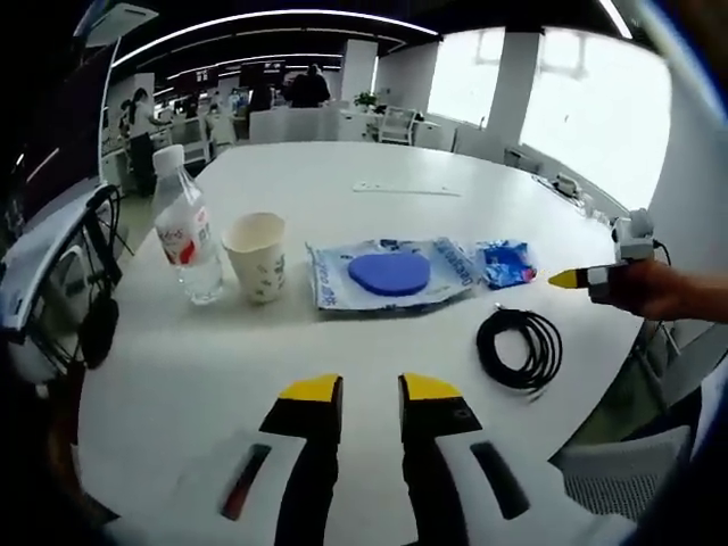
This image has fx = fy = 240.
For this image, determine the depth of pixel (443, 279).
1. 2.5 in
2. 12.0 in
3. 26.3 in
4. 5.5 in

2

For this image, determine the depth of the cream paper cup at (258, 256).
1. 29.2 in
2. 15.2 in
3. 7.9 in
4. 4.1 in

3

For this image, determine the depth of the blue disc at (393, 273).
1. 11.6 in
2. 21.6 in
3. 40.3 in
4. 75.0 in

1

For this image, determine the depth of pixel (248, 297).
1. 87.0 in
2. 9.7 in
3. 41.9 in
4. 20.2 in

2

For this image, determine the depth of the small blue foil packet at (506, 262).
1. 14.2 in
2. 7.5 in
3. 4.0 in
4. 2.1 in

1

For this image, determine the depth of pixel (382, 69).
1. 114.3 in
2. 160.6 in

2

